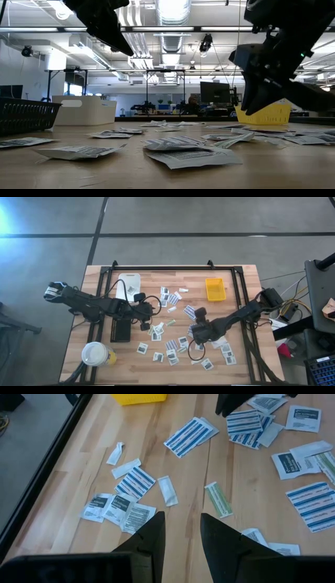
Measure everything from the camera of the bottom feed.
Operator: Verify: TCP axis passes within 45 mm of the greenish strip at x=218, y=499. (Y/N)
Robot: N
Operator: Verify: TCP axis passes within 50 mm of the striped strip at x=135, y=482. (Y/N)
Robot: N
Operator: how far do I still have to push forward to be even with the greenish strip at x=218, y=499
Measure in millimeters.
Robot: Still 157 mm.
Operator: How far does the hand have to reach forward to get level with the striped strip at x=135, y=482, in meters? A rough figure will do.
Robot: Roughly 0.22 m ahead of the tips.
